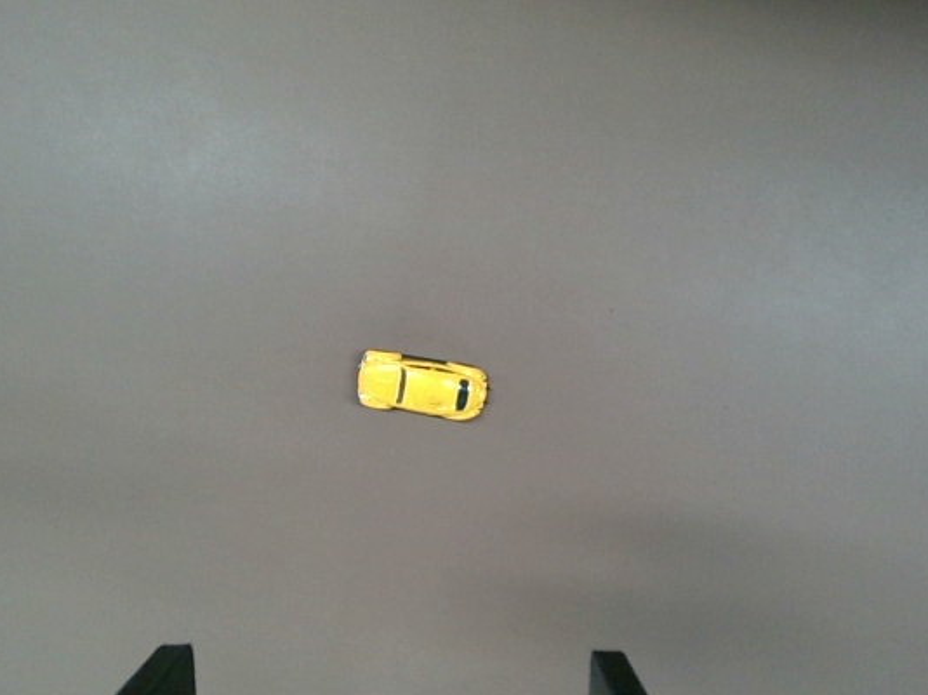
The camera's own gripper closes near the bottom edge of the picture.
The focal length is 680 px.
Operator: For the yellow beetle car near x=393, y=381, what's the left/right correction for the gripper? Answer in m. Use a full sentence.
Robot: The off-center distance of the yellow beetle car near x=393, y=381 from the gripper centerline is 0.025 m left.
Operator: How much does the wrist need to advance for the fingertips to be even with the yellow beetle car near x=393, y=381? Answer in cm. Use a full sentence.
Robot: The along-axis distance from the fingertips to the yellow beetle car near x=393, y=381 works out to 39.0 cm.
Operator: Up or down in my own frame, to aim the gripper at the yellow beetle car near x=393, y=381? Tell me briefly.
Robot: It's up.
